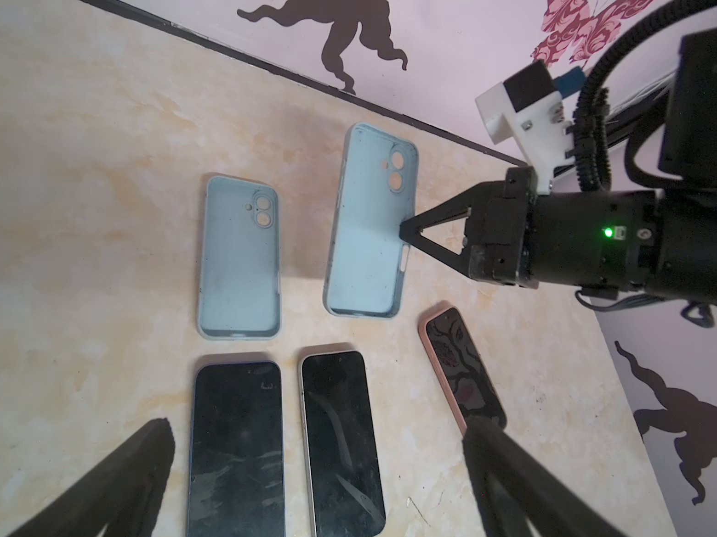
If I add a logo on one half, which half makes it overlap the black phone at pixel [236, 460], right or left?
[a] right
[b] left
[b]
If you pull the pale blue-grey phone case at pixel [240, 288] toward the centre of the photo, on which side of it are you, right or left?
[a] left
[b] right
[b]
